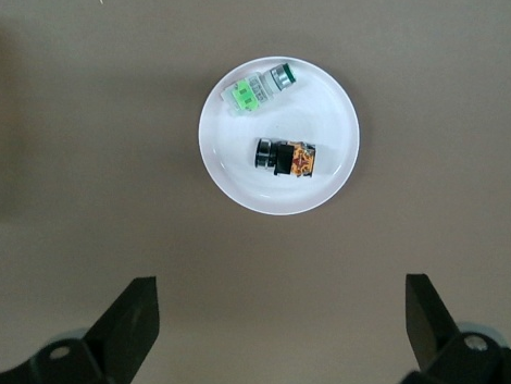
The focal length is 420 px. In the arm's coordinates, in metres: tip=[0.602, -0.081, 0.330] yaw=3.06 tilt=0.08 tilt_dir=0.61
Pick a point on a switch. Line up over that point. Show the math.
Switch: pixel (286, 158)
Spot straight below the gripper: (314, 133)
Offset right in the image ~ -0.030 m
Offset up in the image ~ -0.024 m
Image right, in the arm's axes = (cos(yaw), sin(yaw)) = (cos(3.06), sin(3.06)) = (-0.997, 0.082)
Image up, in the arm's axes = (-sin(yaw), cos(yaw)) = (-0.082, -0.997)
Move = offset right * image right + offset up * image up = -0.030 * (-0.997, 0.082) + (-0.024) * (-0.082, -0.997) = (0.032, 0.021) m
Target = tip + move = (0.602, -0.081) + (0.032, 0.021) = (0.634, -0.060) m
Length of the move = sqrt(0.032**2 + 0.021**2) = 0.038 m
Lined up to begin with (within 0.02 m)? 0.038 >= 0.02, so no
